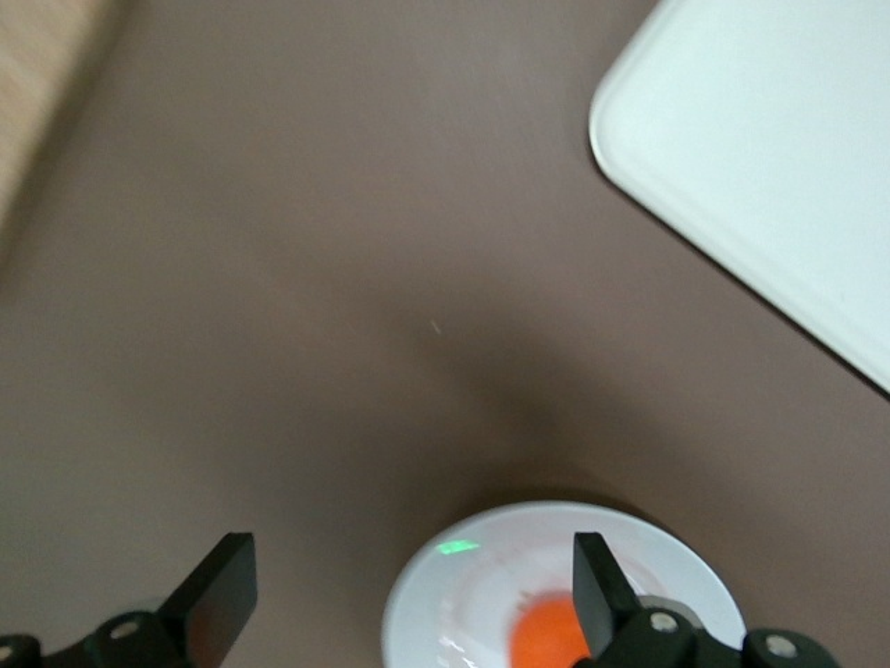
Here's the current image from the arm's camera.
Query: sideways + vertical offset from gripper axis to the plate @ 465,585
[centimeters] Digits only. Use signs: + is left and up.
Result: [-2.1, -12.0]
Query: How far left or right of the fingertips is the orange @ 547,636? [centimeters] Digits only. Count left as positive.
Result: -7.7
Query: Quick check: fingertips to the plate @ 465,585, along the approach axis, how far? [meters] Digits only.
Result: 0.188
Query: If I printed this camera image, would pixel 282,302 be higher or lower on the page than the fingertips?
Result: higher
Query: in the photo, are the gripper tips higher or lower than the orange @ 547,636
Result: higher
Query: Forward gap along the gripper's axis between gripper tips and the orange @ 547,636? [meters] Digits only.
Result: 0.188
